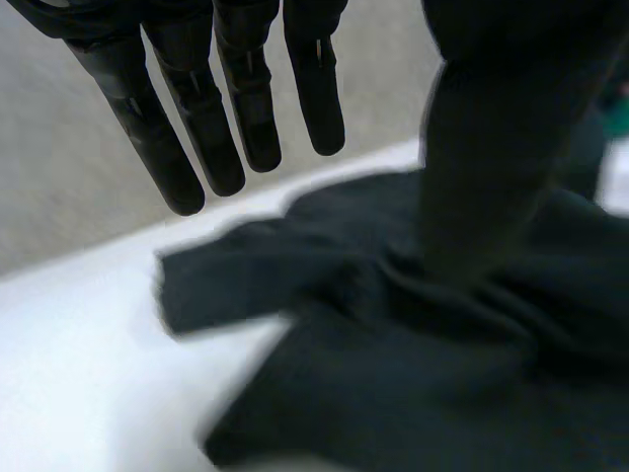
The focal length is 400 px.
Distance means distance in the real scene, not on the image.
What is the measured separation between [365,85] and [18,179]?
2.256 feet

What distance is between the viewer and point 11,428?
0.275 m

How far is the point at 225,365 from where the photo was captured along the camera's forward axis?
300mm

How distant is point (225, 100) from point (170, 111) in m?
0.104

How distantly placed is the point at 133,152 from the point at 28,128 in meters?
0.149

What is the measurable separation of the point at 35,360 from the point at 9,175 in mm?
385

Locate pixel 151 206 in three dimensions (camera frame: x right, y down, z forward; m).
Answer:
(-0.294, -0.054, 0.714)

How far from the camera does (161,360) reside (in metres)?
0.318

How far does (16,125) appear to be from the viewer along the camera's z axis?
1.933 feet

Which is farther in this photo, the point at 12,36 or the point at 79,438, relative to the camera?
the point at 12,36

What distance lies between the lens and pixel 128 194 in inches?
27.17

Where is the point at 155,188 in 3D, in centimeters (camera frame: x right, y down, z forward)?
(-28.5, -8.5, 71.1)

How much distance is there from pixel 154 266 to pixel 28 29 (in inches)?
15.94

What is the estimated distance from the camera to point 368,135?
932mm

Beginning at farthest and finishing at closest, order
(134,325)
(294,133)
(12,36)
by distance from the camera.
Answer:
(294,133) → (12,36) → (134,325)

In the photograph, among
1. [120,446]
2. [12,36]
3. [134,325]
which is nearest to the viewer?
[120,446]

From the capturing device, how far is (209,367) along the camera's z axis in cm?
30.2

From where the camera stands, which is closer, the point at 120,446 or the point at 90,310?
the point at 120,446

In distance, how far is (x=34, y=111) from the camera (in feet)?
1.960

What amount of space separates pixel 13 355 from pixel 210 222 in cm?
35.1

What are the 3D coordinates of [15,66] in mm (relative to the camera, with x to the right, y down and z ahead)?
(-435, -247, 574)

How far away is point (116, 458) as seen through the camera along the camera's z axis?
9.26 inches

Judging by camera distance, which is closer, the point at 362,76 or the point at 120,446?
the point at 120,446
